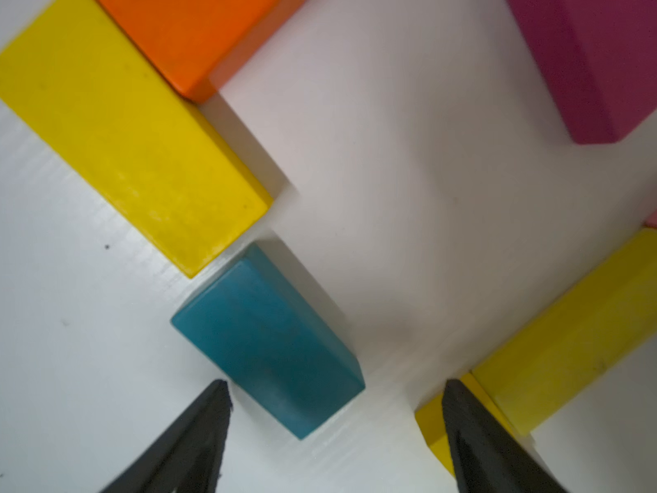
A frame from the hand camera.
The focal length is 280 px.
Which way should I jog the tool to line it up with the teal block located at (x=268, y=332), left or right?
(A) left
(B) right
A
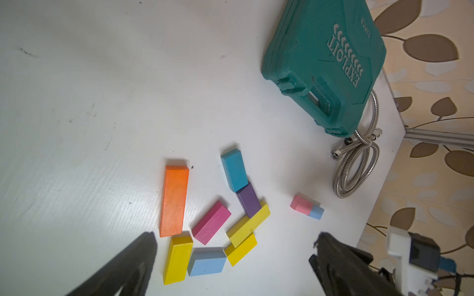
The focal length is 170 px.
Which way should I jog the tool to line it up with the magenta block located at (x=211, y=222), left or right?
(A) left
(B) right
A
